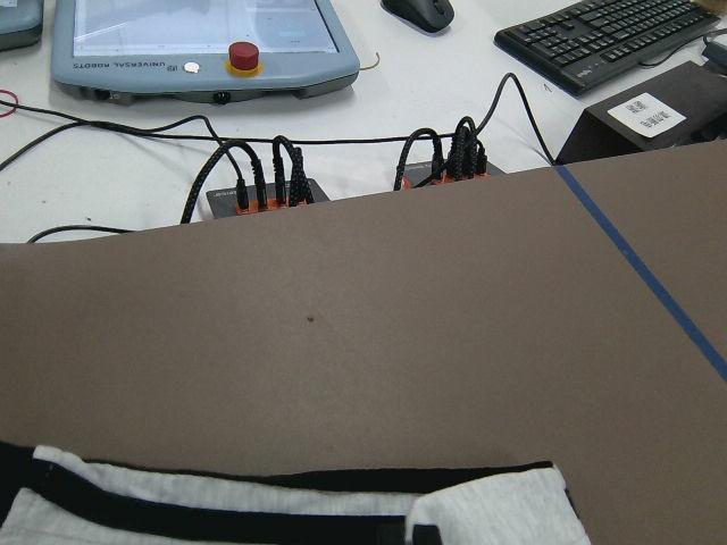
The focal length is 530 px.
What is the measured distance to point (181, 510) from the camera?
0.200 m

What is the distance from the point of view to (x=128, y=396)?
0.232m

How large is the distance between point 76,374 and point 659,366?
0.297 m

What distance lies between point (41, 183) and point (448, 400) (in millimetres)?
380

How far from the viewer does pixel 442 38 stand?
697 mm

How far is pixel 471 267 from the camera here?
31.2 centimetres

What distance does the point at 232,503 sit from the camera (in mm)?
204

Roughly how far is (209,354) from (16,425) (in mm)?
82

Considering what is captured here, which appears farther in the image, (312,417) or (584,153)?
(584,153)

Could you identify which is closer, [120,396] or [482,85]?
[120,396]

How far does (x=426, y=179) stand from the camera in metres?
0.443

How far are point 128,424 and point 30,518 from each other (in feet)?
0.155

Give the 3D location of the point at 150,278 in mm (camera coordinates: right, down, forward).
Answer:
(-110, 4, 270)

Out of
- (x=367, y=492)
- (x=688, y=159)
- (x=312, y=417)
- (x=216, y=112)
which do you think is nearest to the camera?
(x=367, y=492)

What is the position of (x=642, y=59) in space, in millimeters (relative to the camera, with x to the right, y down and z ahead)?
(385, -294, 727)

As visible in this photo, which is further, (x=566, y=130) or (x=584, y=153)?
(x=566, y=130)

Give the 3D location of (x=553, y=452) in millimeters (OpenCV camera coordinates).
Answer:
(89, 86, 249)

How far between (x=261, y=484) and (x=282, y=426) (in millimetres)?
29

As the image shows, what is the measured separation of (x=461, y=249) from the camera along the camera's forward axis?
0.320 m

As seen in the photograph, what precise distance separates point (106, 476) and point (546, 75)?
26.11 inches

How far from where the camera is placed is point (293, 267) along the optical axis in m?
0.290

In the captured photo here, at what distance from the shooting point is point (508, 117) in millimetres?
604

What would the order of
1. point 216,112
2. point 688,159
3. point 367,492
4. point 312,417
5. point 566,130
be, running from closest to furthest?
point 367,492, point 312,417, point 688,159, point 216,112, point 566,130
